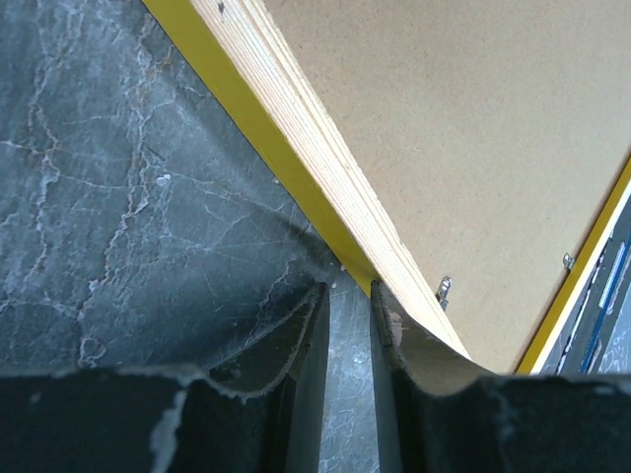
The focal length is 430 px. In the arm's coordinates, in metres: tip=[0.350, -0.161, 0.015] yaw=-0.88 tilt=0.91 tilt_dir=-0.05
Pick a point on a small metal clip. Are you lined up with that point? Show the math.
Small metal clip: pixel (446, 283)
Going straight down, the gripper lands at: (332, 284)
Gap right in the image: about 0.061 m
Gap up in the image: about -0.014 m
Image right, in the arm's axes = (cos(yaw), sin(yaw)) = (cos(-0.88), sin(-0.88)) = (0.637, -0.771)
Image up, in the arm's axes = (-sin(yaw), cos(yaw)) = (0.771, 0.637)
Move = gap right * image right + gap up * image up = 0.061 * (0.637, -0.771) + (-0.014) * (0.771, 0.637) = (0.028, -0.056) m
Target = tip + move = (0.350, -0.161) + (0.028, -0.056) = (0.378, -0.217) m
Length of the move = sqrt(0.028^2 + (-0.056)^2) = 0.063 m
Lined up (within 0.02 m)? 0.063 >= 0.02, so no
